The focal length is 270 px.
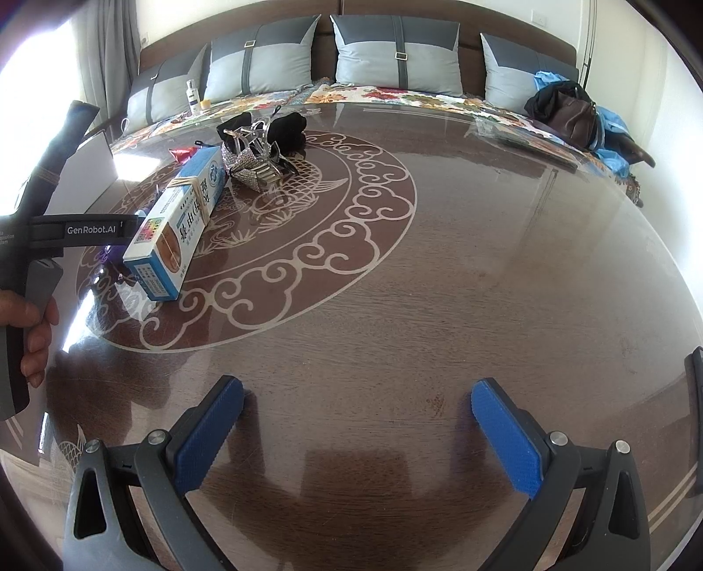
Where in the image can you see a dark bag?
[571,114]

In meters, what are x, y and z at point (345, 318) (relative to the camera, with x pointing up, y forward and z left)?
(-0.008, 0.137, 0.005)

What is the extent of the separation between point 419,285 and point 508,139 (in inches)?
14.05

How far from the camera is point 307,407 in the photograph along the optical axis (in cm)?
10.9

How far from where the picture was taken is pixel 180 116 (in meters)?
0.84

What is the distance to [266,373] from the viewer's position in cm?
11.8

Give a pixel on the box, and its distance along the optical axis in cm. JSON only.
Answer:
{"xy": [184, 219], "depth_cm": 14.8}

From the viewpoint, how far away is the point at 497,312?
5.43 inches

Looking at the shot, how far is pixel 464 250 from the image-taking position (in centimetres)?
16.7

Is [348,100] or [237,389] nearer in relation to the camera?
[237,389]

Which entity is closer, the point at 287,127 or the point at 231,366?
the point at 231,366

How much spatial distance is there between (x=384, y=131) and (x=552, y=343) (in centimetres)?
31.7

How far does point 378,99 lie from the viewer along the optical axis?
0.70m

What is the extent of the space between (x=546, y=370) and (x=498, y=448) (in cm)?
6.6

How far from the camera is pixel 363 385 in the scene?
4.56 inches

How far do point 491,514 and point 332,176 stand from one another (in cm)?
26.2

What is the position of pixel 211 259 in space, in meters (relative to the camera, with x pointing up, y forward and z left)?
(0.028, 0.163, 0.097)

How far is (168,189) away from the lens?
14.7 cm

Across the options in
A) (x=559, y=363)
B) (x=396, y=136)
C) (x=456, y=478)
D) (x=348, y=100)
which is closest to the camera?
(x=456, y=478)
